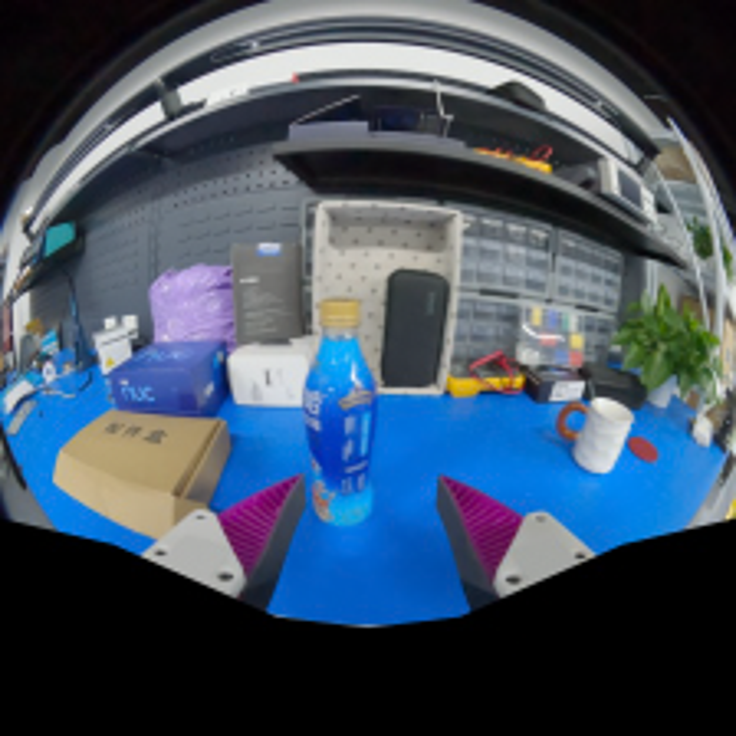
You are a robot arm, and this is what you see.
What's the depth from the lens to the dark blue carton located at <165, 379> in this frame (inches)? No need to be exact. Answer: 14 in.
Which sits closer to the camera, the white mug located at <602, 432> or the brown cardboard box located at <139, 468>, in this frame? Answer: The brown cardboard box.
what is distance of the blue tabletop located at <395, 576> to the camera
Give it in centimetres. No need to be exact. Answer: 20 cm.
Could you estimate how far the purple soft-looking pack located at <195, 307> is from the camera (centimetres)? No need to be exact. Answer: 51 cm.
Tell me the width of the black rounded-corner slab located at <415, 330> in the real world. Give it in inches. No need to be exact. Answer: 4 in.
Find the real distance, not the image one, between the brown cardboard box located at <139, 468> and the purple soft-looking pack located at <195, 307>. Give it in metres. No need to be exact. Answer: 0.40 m.
